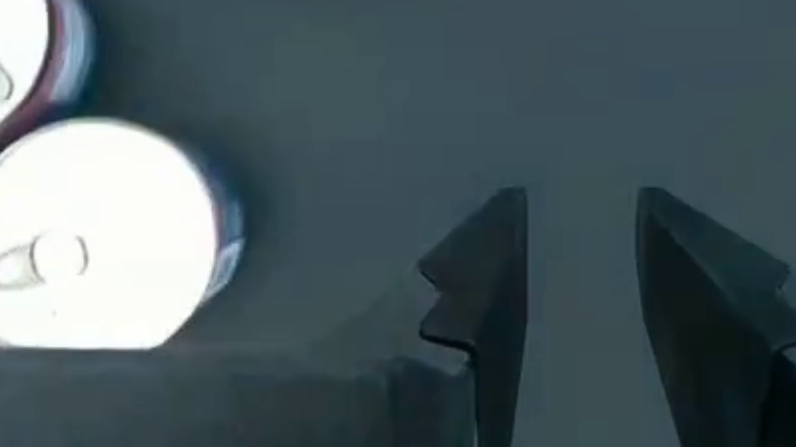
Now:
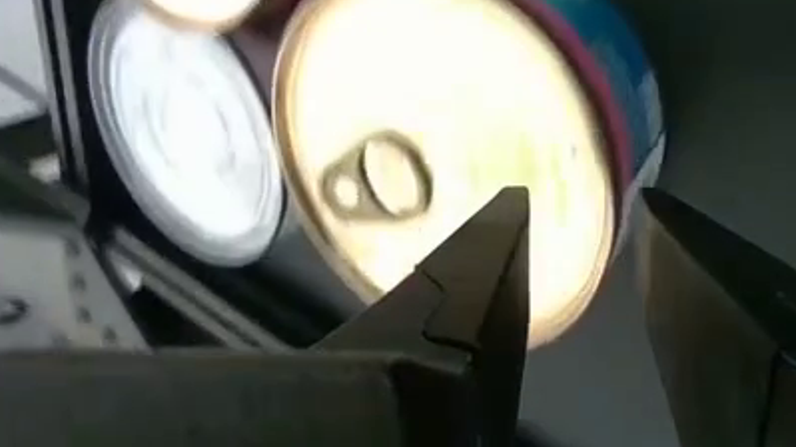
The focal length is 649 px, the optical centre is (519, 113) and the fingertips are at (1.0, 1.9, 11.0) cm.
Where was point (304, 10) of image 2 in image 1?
[18, 143]
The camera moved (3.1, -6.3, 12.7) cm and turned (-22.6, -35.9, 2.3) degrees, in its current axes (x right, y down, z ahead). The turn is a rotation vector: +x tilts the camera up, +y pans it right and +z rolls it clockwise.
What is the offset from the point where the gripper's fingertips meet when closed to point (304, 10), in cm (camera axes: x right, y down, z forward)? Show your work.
In image 1: (18, 143)
Lens distortion: small
With the camera's turn undone = (18, 143) rotated by (22.6, 35.9, -2.3) degrees = (489, -99)
Shift in x = 489 - 304 = 185 px
Pixels from centre = 489 - 519 = -30 px
Depth = (focal length × move right - pixels from centre × move ahead) / shift = (649 × 3.1 - (-30) × 12.7) / 185 = (2011.9 - (-381)) / 185 = 2392.9 / 185 = 12.9 cm
Right of the camera = (x - centre x) × depth / focal length = (304 - 519) × 12.9 / 649 = -4.3 cm
Down from the camera = (y - centre y) × depth / focal length = (10 - 113) × 12.9 / 649 = -2.0 cm
Offset = (right, down, depth) - fingertips = (-4.3, -2.0, 12.9) - (1.0, 1.9, 11.0) = (-5.3, -3.9, 1.9) cm
Would the fingertips close on that exact spot? no
